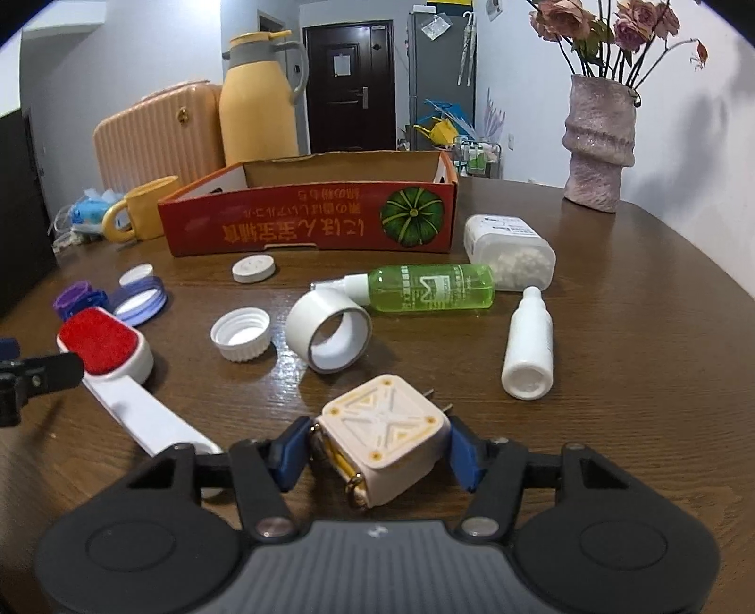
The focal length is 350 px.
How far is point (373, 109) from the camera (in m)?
3.902
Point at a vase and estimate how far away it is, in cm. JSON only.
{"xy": [599, 137], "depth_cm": 41.9}
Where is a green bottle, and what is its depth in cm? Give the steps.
Location: (405, 286)
Endpoints: (402, 265), (403, 311)
Apparent size = √((403 − 402)² + (311 − 265)²) = 46 px
Physical size ≈ 3.2 cm
Depth = focal length × physical size / apparent size = 350 × 3.2 / 46 = 24.3 cm
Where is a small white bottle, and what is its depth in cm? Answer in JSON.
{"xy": [528, 363], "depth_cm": 17.1}
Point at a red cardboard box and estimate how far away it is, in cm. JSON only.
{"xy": [360, 199], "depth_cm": 30.7}
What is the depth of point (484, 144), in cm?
177.6
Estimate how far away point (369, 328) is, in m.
0.205
